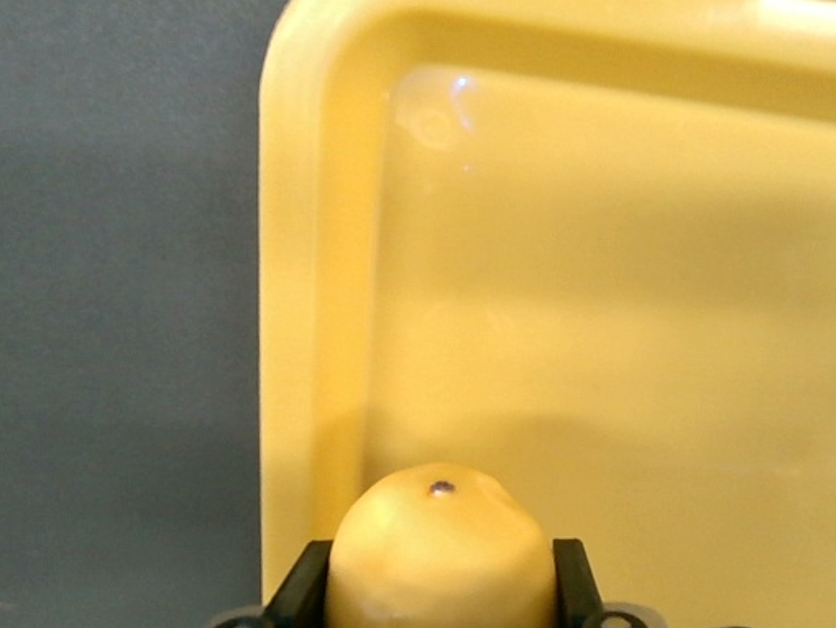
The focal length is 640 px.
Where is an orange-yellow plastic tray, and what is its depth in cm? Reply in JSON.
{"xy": [639, 244], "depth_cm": 18.1}
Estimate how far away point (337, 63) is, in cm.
14.2
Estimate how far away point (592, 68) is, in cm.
15.9
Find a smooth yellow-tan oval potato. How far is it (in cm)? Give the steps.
Position in the image: (439, 599)
Opposite edges: (326, 604), (554, 604)
Span in pixels = 554 - 326 = 228 px
Physical span: about 4.8 cm
Distance = focal length * physical span / span in pixels = 640 * 4.8 / 228 = 13.5 cm
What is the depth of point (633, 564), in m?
0.225
